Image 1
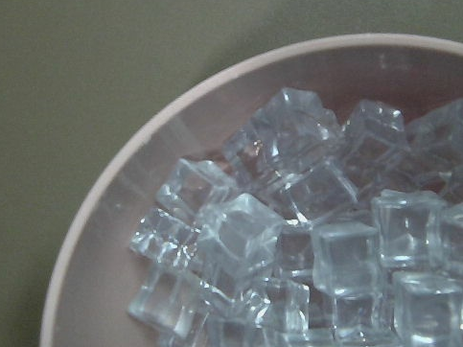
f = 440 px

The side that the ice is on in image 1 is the right.
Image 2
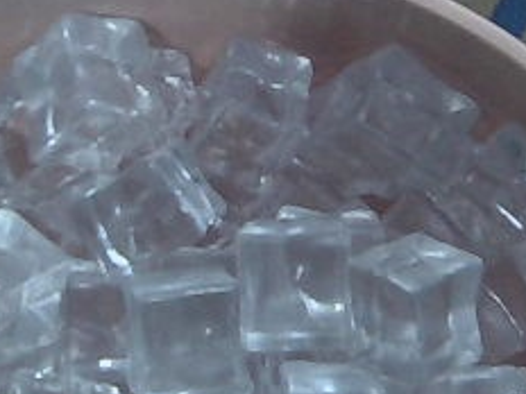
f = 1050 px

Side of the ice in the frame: right.
